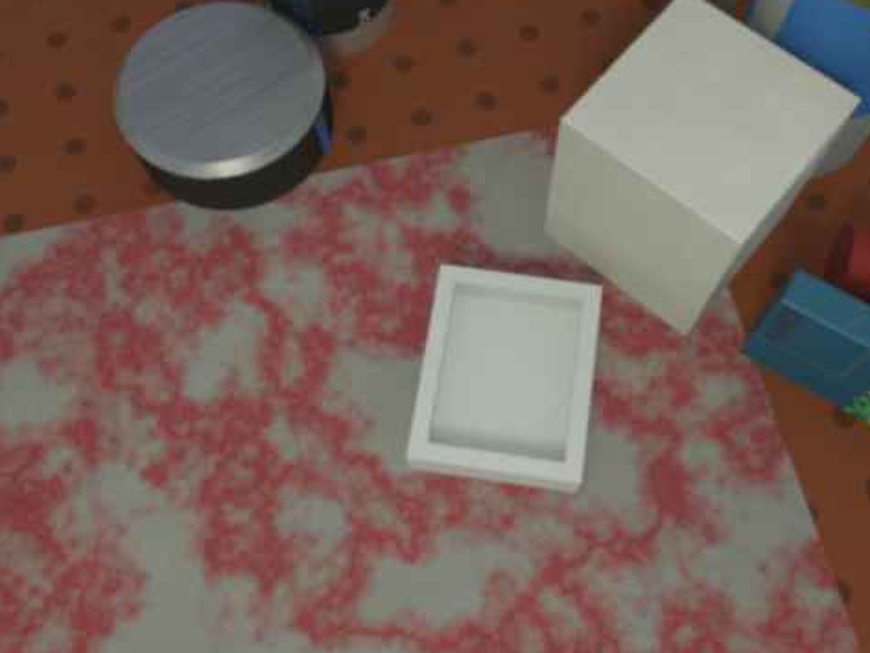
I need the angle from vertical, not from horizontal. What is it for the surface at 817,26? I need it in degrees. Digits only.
0
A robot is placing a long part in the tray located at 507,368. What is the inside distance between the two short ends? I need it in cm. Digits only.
6.4
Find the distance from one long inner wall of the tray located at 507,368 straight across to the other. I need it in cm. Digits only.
5.0
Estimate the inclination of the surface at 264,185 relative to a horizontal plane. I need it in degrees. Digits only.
90
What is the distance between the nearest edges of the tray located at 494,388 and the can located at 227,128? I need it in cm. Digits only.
7.3
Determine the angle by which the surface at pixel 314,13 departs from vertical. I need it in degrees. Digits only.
0
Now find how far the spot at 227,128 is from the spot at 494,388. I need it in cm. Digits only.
14.5
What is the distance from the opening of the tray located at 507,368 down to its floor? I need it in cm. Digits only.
1.1
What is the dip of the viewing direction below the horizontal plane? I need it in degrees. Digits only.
69
